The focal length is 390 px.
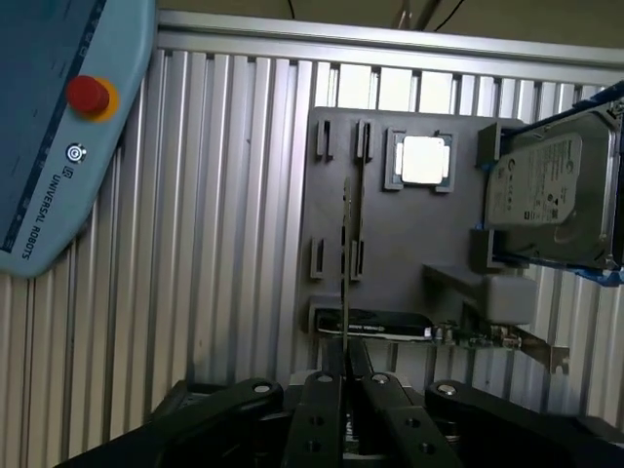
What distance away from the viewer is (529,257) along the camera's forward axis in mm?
291

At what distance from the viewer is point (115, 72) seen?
12.68 inches

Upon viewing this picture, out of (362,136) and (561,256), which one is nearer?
(561,256)

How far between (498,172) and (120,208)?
1.169 ft

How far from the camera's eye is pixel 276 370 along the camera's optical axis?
380mm

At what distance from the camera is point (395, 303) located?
0.369 m

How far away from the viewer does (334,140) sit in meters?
0.352

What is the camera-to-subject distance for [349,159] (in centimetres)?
36.4

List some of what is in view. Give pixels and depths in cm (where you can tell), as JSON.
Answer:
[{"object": "ram", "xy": [346, 253]}, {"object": "red button", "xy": [87, 95], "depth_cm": 30.5}]

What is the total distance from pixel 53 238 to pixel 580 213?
16.07 inches

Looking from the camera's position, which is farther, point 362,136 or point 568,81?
point 568,81

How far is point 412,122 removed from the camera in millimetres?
363

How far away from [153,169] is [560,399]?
466mm

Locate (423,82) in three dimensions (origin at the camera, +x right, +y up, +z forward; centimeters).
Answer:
(10.9, 15.1, 36.9)

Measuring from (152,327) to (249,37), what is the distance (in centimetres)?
29.7

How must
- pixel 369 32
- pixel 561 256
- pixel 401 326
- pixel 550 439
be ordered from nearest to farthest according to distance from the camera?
pixel 550 439
pixel 561 256
pixel 401 326
pixel 369 32

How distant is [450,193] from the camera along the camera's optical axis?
365 mm

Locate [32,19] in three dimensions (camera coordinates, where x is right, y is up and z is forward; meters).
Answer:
(-0.237, 0.186, 0.324)
